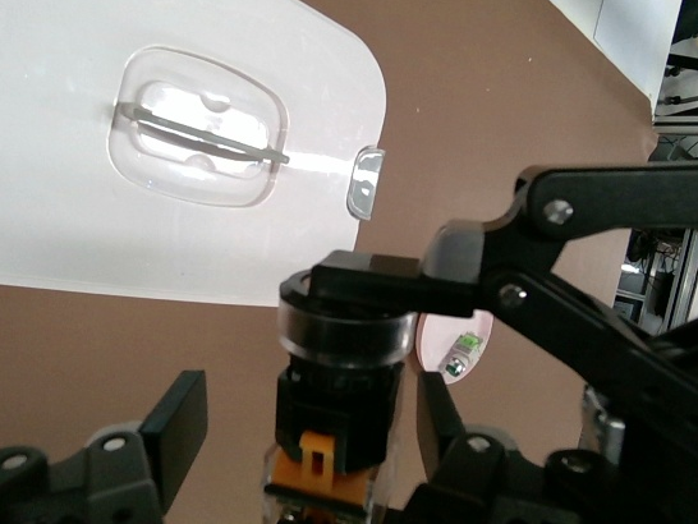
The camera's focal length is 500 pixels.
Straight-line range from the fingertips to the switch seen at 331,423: 1.6 centimetres.
